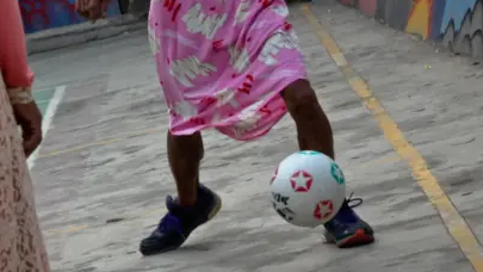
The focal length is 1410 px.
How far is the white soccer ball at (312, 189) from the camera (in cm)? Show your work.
Edges: (307, 150), (307, 227)
True size ≈ 29.5 cm
Apparent size = 227 - 150 = 77 px
Distance = focal length * true size / apparent size = 1410 * 29.5 / 77 = 540.2 cm
